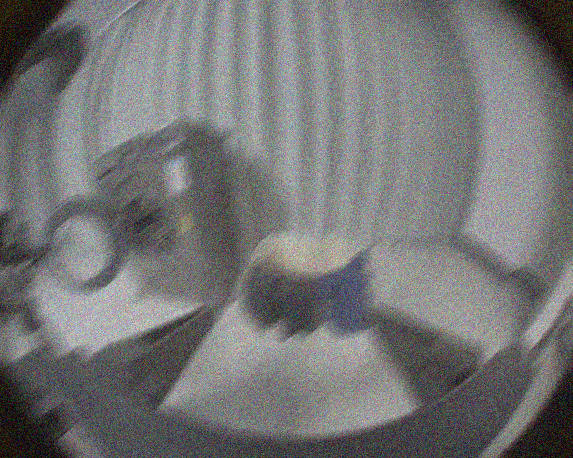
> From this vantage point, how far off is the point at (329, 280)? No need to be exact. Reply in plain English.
That's 46 cm.
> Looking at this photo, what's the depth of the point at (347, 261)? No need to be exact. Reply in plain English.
That's 64 cm.
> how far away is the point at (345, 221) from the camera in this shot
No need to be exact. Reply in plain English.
110 cm or so.
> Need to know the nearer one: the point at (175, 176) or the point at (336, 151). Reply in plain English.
The point at (175, 176) is closer to the camera.
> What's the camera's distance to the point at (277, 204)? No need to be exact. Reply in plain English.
Roughly 109 cm from the viewpoint.
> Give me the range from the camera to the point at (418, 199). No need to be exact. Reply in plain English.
It's roughly 103 cm from the lens.
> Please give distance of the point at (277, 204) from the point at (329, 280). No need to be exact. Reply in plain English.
I'd say 74 cm.
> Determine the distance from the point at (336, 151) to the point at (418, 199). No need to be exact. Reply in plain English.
About 79 cm.
